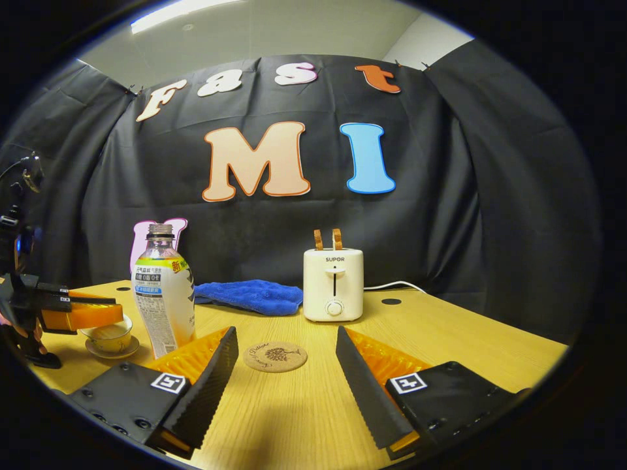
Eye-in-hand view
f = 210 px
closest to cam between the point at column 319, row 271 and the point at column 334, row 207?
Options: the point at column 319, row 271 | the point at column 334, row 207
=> the point at column 319, row 271
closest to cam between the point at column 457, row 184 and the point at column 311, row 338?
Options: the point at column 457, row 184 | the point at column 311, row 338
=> the point at column 311, row 338
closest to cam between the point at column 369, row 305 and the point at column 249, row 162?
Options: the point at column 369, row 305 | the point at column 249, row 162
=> the point at column 369, row 305
